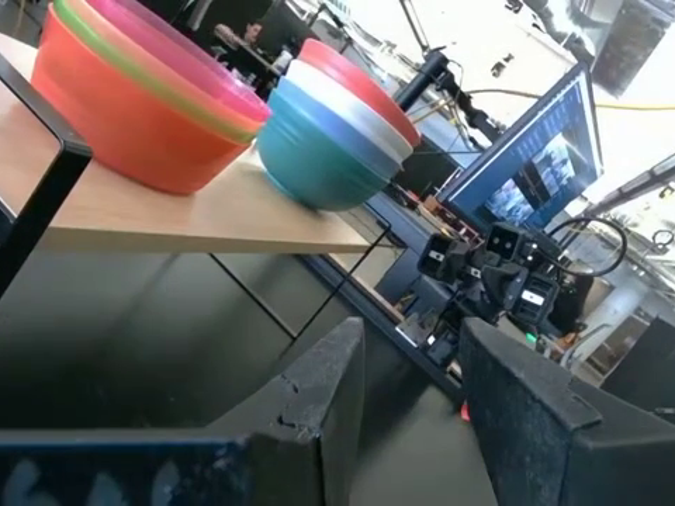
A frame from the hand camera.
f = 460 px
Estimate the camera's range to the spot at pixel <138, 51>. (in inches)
8.3 inches.
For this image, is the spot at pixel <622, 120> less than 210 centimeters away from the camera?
No.
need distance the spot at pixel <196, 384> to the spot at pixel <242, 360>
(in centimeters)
7.3 centimeters.
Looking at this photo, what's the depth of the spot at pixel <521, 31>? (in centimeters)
367.9 centimeters.
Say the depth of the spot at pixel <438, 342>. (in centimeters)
75.4 centimeters.
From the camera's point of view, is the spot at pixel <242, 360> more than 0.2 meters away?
Yes.
